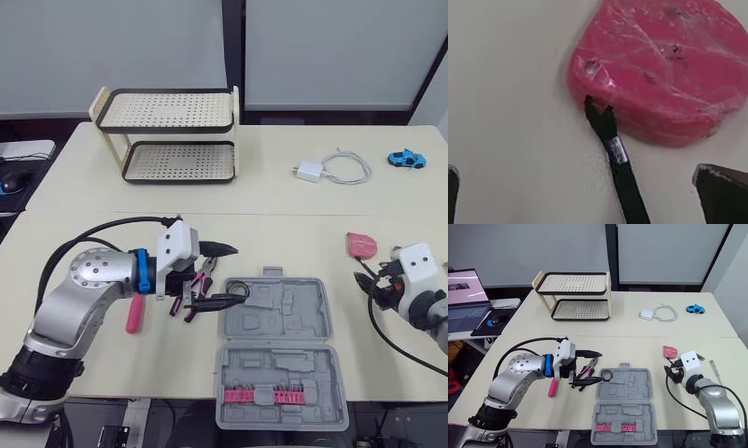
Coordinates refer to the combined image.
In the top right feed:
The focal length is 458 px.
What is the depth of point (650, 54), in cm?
14.9
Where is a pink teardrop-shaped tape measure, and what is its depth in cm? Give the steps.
Position in the image: (667, 83)
Edge pixels: (588, 24), (742, 104)
Size in the image = √((742 − 588)² + (104 − 24)²) = 174 px
Physical size ≈ 5.7 cm
Depth = focal length × physical size / size in the image = 458 × 5.7 / 174 = 15.0 cm
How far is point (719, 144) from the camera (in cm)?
15.9
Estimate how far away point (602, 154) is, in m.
0.150
